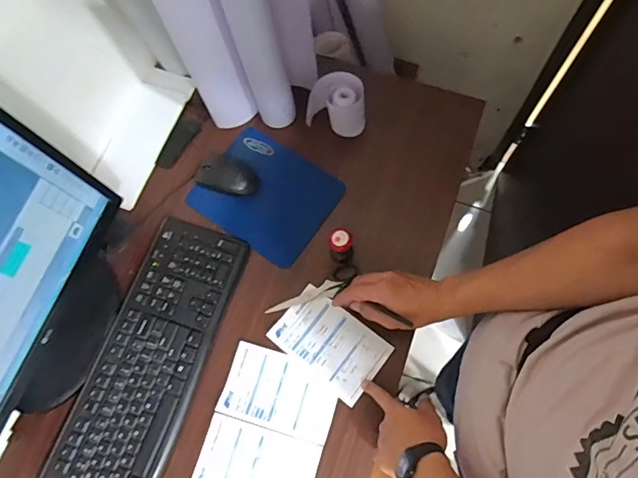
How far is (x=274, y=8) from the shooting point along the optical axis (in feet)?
2.116

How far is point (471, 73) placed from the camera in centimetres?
115.1

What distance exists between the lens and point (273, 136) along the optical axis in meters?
0.797

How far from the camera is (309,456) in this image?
639 mm

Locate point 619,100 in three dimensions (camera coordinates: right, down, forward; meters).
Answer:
(0.802, -0.368, 1.177)

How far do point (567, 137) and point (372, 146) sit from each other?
806 mm

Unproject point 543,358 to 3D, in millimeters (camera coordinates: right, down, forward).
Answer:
(213, 113, 417)

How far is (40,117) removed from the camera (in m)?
0.657

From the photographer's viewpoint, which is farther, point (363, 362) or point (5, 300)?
point (363, 362)

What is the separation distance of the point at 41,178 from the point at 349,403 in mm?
496

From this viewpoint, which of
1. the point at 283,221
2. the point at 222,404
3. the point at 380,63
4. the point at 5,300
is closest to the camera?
the point at 5,300

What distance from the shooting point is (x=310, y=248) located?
73.1cm

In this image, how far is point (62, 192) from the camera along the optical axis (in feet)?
1.949

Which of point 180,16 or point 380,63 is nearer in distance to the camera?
point 180,16

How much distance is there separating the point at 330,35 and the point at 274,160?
26.5cm

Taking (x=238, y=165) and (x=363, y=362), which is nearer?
(x=363, y=362)

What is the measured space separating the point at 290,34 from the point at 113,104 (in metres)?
0.311

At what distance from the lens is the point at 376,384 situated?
25.43 inches

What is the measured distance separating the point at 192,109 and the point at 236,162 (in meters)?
0.150

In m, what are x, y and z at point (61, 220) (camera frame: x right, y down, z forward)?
(-0.332, -0.024, 0.606)

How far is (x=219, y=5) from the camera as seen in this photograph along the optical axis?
0.576 meters

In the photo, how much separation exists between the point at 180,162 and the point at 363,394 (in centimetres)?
49.4

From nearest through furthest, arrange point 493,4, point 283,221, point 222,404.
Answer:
1. point 222,404
2. point 283,221
3. point 493,4
